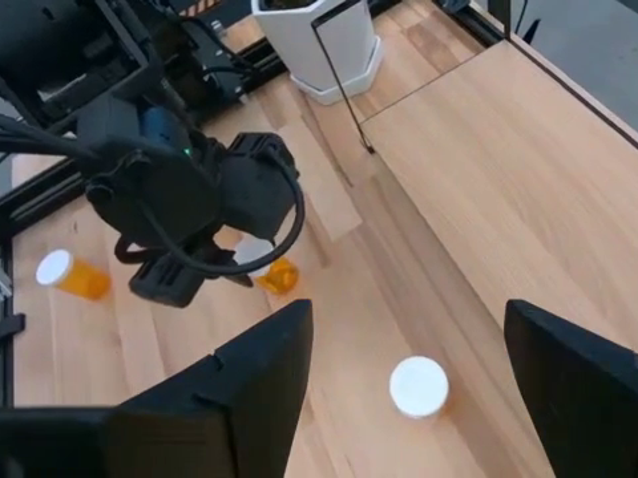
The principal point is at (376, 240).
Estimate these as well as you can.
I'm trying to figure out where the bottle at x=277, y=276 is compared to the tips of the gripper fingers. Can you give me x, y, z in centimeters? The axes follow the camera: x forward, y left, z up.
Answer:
(34.4, 11.0, -1.8)
